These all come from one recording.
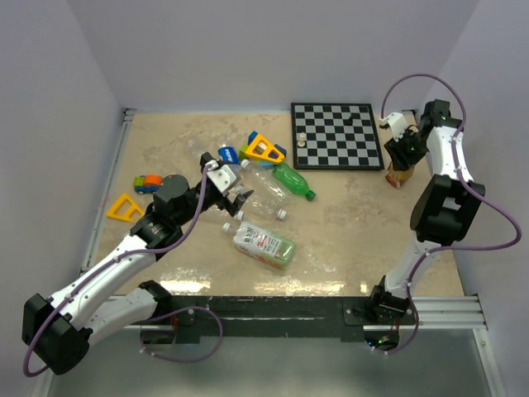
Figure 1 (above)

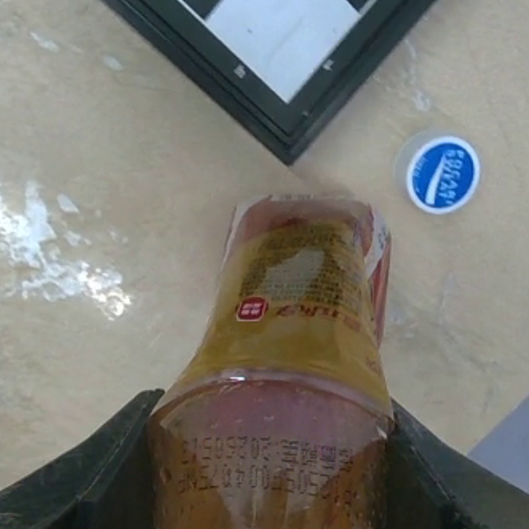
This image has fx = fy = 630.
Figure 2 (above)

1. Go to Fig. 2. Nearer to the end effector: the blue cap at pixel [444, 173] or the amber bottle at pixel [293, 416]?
The amber bottle
